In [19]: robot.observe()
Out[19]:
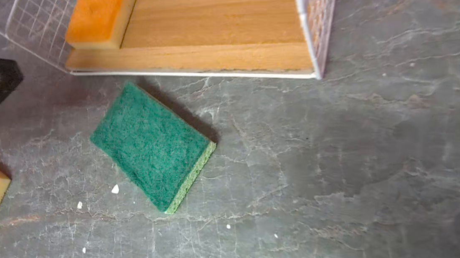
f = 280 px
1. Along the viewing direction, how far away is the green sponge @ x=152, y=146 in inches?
9.9 inches
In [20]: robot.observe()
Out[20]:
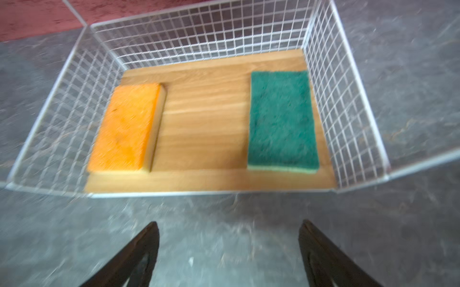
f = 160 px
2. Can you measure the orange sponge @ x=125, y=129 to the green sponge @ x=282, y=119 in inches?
7.5 inches
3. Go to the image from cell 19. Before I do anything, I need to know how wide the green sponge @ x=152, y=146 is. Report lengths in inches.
2.7 inches
